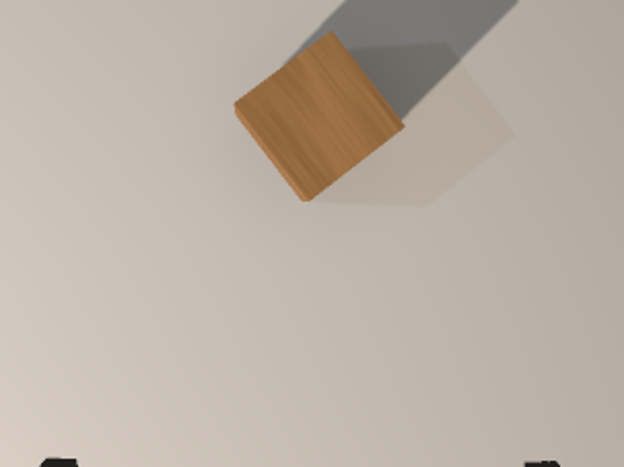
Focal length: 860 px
Question: Kindly provide the distance between the point at 54,235 and the block near 318,116. Report lengths in mm.
Answer: 137

Question: Give me the depth of the block near 318,116. Report lengths in mm.
Answer: 340

Question: How far do you reckon the point at 264,171 is from the point at 104,3 (mm)?
Answer: 109

Question: Depth estimate for the point at 54,235, please. Report lengths in mm.
Answer: 383

Question: Let me know the depth of the point at 480,204. Report lengths in mm.
Answer: 396

Question: What is the depth value of the point at 264,171 (mm)?
Answer: 388

